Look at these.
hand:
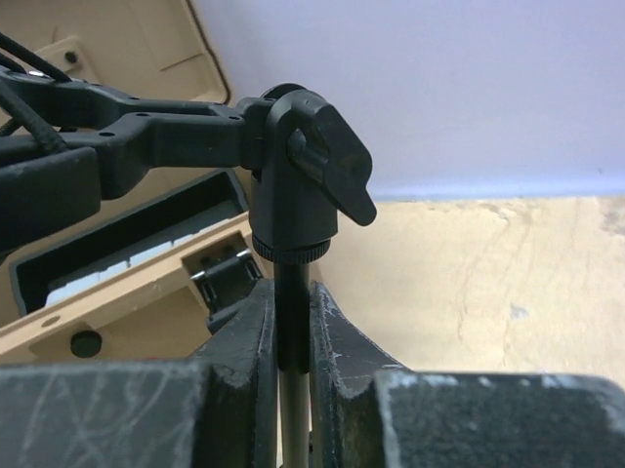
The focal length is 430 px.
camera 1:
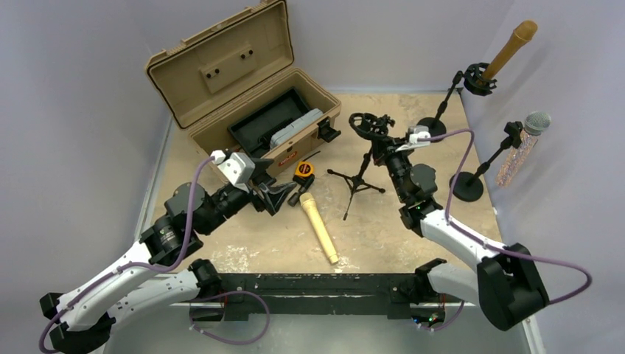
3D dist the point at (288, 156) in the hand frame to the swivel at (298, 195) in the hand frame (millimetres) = 10
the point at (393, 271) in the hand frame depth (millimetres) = 491
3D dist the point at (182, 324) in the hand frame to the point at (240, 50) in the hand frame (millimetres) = 354
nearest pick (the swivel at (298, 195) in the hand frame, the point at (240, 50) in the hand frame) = swivel at (298, 195) in the hand frame
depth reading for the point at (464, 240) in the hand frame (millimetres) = 498
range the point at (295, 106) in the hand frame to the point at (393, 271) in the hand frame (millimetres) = 406
